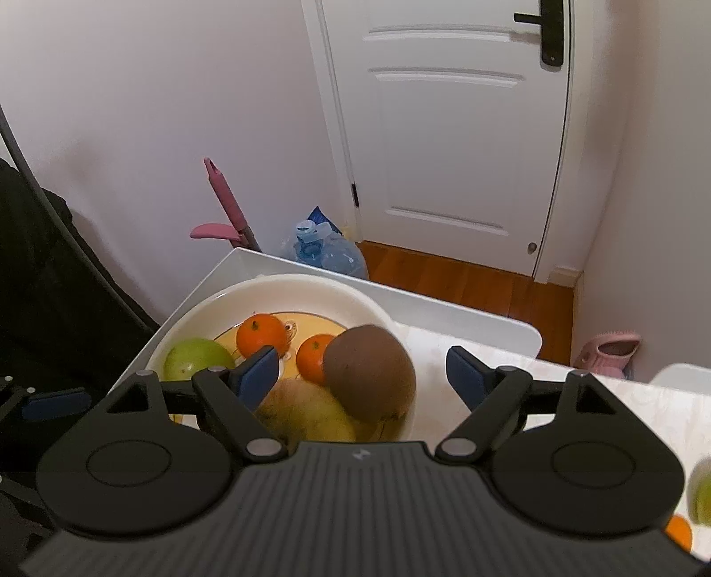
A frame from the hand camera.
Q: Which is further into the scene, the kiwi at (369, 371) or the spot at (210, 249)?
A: The farther one is the spot at (210, 249).
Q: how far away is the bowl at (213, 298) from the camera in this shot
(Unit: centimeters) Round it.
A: Looks like 26 cm.
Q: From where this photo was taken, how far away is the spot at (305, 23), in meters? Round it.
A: Roughly 0.88 m.
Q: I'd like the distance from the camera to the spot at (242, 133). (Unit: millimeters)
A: It's about 827 mm away.
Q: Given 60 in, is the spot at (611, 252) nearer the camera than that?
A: Yes.
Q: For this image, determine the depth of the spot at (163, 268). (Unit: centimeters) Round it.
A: Maybe 71 cm.
